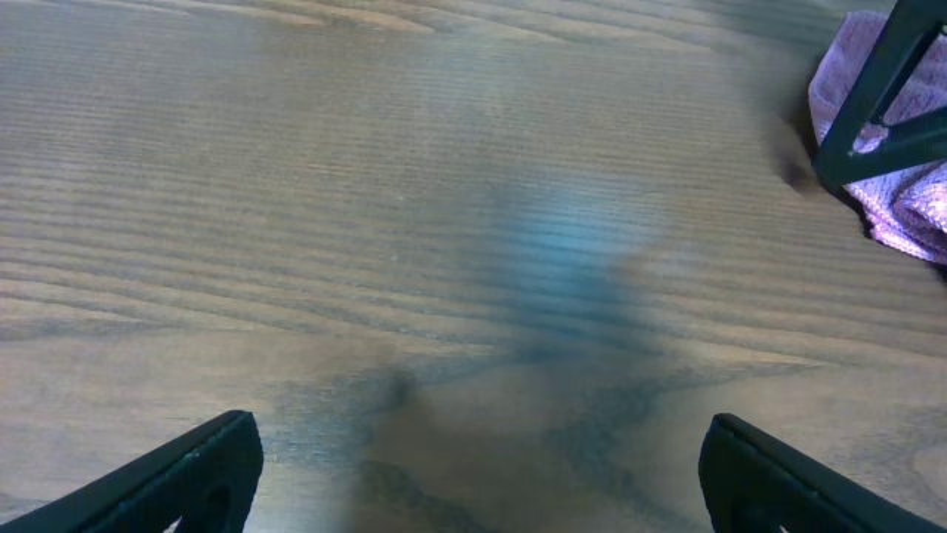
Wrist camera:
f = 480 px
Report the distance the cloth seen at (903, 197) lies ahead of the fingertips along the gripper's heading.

129mm.

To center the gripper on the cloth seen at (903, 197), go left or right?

Right.

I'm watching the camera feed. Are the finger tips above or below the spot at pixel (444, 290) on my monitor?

Below.

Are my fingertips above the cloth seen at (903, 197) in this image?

No.

